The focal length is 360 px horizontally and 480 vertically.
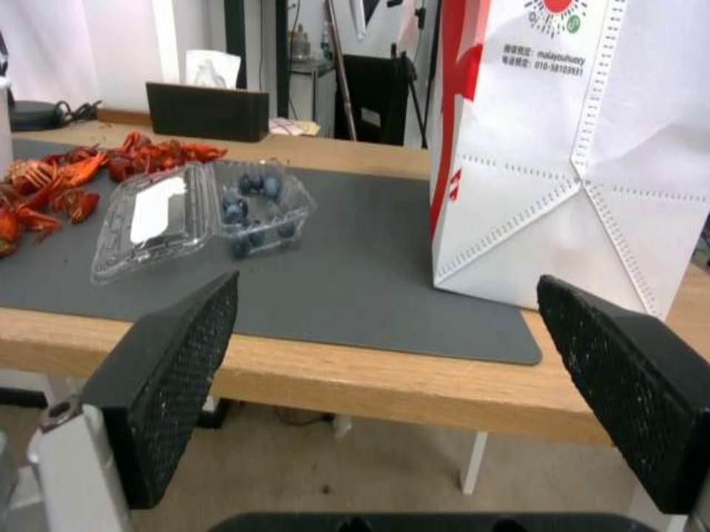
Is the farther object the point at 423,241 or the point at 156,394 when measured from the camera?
the point at 423,241

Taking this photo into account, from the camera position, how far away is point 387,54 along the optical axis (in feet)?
8.867

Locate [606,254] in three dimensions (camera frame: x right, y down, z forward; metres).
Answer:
(0.200, -0.008, 0.285)

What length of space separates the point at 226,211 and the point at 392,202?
0.234 metres

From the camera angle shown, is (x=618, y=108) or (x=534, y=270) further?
(x=534, y=270)

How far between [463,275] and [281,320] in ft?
0.528

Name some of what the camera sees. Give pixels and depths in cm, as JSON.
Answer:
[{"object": "takeout bag", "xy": [585, 148], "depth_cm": 26.5}]

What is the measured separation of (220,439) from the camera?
3.880ft

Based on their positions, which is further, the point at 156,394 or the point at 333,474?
the point at 333,474

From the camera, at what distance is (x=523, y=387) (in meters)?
0.247

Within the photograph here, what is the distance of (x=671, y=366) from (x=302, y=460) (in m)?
1.182

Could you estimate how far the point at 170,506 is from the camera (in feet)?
3.284

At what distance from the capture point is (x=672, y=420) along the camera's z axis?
7.0 centimetres

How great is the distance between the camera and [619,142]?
0.259 metres

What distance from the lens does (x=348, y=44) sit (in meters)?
2.697

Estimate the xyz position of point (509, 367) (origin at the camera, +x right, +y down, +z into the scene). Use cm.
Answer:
(11.3, 5.5, 26.3)

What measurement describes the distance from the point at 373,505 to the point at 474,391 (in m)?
0.934

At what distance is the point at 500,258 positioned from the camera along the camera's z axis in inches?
12.08
